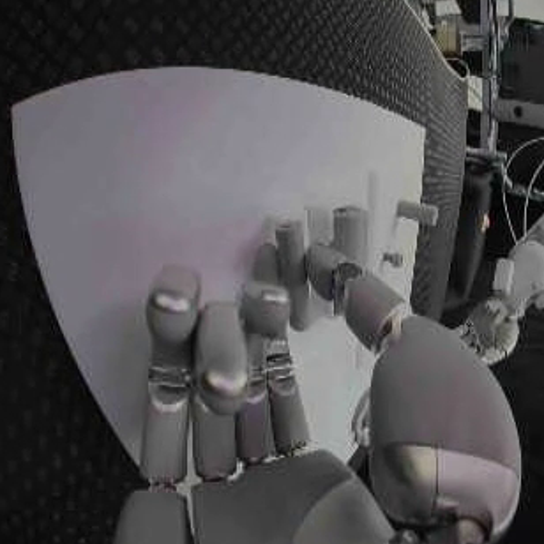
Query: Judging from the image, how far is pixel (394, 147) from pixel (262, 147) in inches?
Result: Looks like 7 inches.
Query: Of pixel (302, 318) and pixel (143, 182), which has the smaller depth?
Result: Pixel (143, 182) sits closer.
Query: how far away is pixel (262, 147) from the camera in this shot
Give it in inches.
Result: The camera is 5 inches from pixel (262, 147).
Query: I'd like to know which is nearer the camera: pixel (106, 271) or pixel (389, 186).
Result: Looks like pixel (106, 271).
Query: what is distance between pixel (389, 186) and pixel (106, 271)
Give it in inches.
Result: 10 inches or so.
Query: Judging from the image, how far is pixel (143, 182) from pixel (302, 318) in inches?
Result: ~4 inches
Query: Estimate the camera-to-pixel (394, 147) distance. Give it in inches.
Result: 9 inches.
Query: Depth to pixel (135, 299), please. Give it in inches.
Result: Looks like 4 inches.
